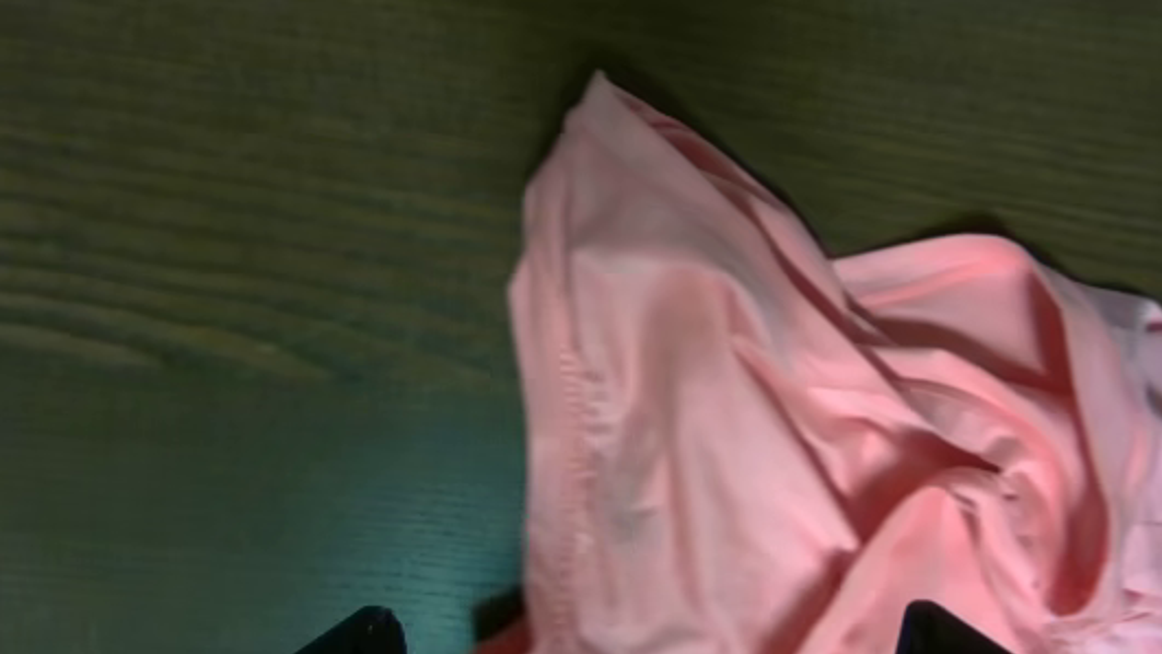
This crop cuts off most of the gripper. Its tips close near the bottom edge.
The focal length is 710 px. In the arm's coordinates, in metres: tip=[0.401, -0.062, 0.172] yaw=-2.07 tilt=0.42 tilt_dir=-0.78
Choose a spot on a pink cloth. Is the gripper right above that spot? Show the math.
Pink cloth: pixel (856, 434)
Where the gripper would land: (574, 452)
Offset right in the image ≈ 0.104 m
Offset up in the image ≈ 0.009 m
Image right, in the arm's axes = (cos(yaw), sin(yaw)) = (cos(-2.07), sin(-2.07)) = (-0.479, -0.878)
Image up, in the arm's axes = (-sin(yaw), cos(yaw)) = (0.878, -0.479)
Move = offset right · image right + offset up · image up = 0.104 · (-0.479, -0.878) + 0.009 · (0.878, -0.479) = (-0.042, -0.096) m
New position = tip + move = (0.401, -0.062) + (-0.042, -0.096) = (0.359, -0.158) m
Length of the move = √((-0.042)² + (-0.096)²) = 0.105 m
Lined up (within 0.02 m)? 0.105 ≥ 0.02, so no
